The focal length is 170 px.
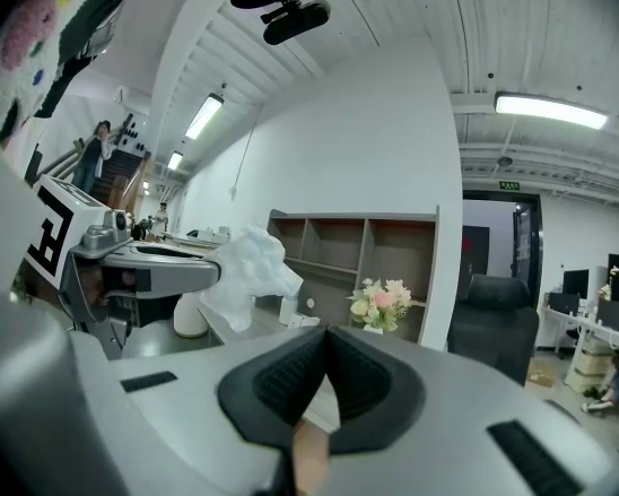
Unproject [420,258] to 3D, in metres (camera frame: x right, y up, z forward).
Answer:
(0.419, -0.040, 0.565)

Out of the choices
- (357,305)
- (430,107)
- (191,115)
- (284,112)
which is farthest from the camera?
(191,115)

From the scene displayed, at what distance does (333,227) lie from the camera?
84.9cm

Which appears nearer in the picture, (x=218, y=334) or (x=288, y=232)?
(x=218, y=334)

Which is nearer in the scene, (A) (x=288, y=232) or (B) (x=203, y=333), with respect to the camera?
(A) (x=288, y=232)

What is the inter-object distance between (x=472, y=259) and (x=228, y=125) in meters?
5.55

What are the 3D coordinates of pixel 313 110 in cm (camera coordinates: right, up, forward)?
(1.1, 109.6, 113.2)

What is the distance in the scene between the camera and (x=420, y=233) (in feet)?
1.89

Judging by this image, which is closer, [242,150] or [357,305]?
[357,305]

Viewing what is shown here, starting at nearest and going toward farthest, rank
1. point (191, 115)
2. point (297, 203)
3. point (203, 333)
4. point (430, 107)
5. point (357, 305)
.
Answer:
point (357, 305) → point (430, 107) → point (297, 203) → point (203, 333) → point (191, 115)

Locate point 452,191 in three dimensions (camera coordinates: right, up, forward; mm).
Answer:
(551, 220, 511)

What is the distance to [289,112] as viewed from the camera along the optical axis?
135.0 centimetres

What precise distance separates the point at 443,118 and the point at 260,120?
198.0cm

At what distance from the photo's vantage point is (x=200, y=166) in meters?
3.54

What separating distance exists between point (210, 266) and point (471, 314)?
1.02 metres

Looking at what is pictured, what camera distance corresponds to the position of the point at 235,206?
65.82 inches

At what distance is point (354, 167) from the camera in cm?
81.6

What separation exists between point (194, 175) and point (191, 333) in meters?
4.21

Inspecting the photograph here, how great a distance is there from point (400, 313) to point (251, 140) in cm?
218.4

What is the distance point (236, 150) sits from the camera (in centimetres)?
201.2

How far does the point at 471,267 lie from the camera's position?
109.45 inches

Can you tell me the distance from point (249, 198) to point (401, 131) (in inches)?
51.57

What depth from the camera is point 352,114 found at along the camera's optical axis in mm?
869
